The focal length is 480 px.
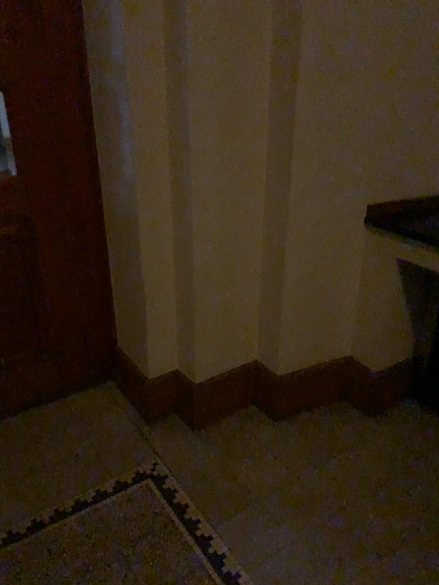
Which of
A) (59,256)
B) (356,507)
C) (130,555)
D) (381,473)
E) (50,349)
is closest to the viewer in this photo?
(130,555)

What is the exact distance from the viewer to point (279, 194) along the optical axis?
1.87 m

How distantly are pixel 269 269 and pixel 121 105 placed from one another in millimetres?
885

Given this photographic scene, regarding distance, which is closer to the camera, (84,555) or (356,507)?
(84,555)

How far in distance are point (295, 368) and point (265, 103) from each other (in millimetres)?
1135

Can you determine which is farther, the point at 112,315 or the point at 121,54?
the point at 112,315

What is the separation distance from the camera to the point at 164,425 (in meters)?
2.21

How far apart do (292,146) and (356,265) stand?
25.3 inches

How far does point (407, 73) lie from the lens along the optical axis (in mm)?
1839

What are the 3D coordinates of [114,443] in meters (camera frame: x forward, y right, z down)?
(2.09, -0.45, 0.68)

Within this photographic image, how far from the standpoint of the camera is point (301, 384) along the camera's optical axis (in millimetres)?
2223

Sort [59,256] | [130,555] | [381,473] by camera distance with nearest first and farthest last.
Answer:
[130,555]
[381,473]
[59,256]

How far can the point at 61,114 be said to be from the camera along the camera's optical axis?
6.25 ft

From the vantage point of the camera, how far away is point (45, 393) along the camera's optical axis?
2.31 m

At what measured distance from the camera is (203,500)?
1.81 meters

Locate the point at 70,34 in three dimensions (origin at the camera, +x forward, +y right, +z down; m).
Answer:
(1.80, -0.55, -0.94)

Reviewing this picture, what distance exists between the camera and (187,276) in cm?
190

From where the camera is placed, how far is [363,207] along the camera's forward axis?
6.59 ft

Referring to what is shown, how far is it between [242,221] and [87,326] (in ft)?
3.05

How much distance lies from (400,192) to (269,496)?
1.35 meters

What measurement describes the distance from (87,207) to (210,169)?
0.63 meters

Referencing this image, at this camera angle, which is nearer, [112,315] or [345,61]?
[345,61]

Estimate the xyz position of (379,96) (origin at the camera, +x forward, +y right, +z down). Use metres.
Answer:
(1.82, 0.61, -0.72)
